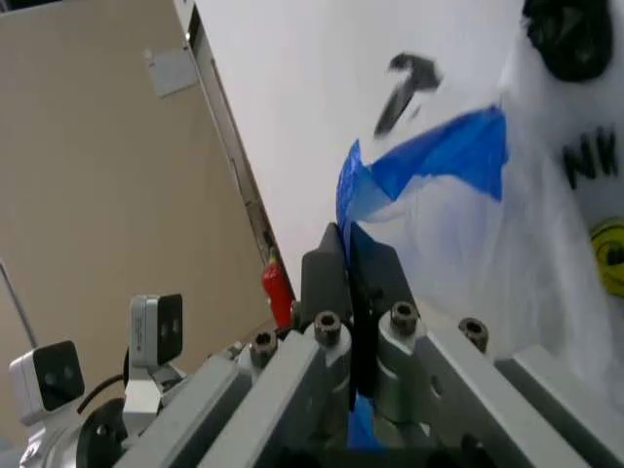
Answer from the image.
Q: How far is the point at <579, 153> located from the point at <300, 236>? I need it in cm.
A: Around 63.5 cm.
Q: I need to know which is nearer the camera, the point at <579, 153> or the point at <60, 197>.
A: The point at <579, 153>.
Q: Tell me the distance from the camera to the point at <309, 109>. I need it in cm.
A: Around 67.8 cm.
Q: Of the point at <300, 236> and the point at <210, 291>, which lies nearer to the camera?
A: The point at <300, 236>.
